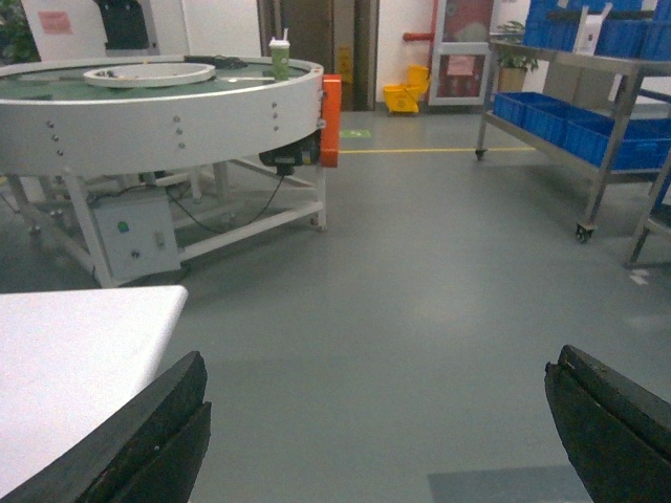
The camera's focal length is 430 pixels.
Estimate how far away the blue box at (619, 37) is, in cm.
228.0
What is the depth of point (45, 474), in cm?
6.5
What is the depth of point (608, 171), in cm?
212.6
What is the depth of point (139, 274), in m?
1.694
